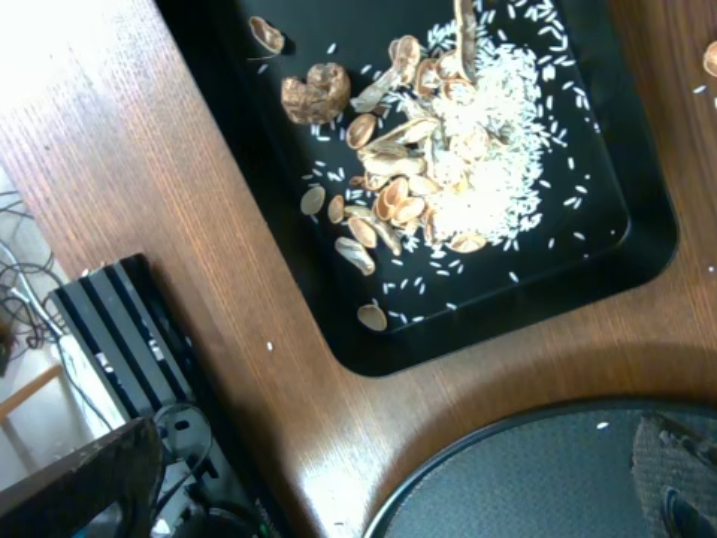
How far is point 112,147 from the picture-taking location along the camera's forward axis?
311 millimetres

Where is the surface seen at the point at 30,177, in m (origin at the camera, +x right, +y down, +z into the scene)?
(-0.209, -0.059, 0.328)

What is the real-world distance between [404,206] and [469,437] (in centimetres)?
15.4

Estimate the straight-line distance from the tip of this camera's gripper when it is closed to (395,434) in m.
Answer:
0.243

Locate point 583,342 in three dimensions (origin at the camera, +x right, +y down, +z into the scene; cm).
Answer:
(13.6, 4.5, 28.2)

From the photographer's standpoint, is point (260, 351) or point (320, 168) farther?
point (260, 351)

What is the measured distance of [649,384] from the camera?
11.04 inches

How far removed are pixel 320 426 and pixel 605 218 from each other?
226 mm

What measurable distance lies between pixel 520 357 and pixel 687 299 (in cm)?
10.2

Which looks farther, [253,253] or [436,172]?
[253,253]

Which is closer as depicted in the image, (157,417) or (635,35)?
(635,35)

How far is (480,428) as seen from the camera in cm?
30.7

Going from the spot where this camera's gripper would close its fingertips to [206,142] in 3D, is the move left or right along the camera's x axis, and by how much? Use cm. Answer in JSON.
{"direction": "left", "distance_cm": 9.7}

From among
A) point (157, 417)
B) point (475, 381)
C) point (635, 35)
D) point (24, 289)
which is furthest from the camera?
point (24, 289)

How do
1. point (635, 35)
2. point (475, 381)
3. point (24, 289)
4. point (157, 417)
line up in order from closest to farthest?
point (635, 35) < point (475, 381) < point (157, 417) < point (24, 289)

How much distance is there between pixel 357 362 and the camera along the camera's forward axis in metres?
0.280

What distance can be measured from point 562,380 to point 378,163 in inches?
6.83

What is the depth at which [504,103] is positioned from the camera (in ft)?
0.836

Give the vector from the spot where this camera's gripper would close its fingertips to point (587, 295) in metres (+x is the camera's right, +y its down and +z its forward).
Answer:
(0.117, -0.020, 0.158)

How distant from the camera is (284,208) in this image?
0.284 m

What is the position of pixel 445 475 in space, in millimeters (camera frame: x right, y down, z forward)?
(59, 139, 321)

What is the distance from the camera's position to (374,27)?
0.853 ft

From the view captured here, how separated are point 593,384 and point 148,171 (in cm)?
30.5

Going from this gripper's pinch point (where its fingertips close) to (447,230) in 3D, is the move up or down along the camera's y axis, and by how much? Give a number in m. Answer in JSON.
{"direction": "up", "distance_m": 0.056}

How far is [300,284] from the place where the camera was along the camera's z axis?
272mm

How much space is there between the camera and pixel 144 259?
1.072 feet

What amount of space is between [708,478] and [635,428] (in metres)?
0.257
